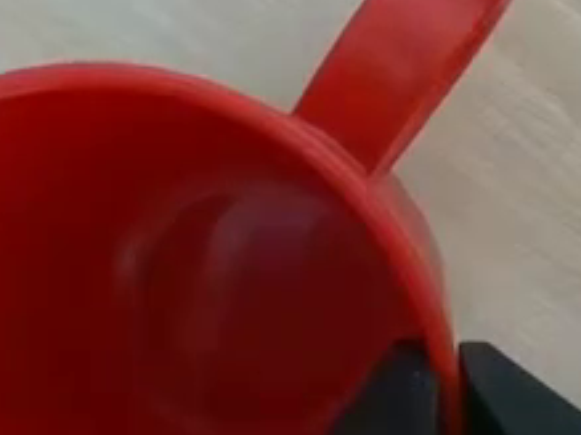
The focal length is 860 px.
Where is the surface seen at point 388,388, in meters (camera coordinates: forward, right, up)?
(0.088, 0.010, -0.018)

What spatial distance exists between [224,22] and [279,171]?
59 millimetres

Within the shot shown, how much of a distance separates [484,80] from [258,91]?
5.1cm

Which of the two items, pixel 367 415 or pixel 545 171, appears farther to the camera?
pixel 545 171

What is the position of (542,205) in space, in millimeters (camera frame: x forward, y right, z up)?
(189, 56, 3)

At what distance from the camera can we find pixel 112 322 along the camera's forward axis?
0.523ft

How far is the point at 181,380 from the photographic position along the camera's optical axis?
6.44 inches

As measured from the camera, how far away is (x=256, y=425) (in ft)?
0.531

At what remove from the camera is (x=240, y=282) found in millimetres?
162

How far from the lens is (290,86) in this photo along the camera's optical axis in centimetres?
19.9

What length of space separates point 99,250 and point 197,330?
2.4cm

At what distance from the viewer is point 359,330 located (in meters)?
0.157

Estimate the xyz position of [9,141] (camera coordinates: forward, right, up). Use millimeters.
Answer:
(117, -36, 10)

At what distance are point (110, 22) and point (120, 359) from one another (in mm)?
86

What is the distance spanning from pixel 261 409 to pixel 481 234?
6.6cm

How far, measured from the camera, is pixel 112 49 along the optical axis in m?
0.209

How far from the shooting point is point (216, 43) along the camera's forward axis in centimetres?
20.2

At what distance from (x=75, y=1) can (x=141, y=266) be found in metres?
0.080

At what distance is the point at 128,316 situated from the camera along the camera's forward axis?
0.528 ft
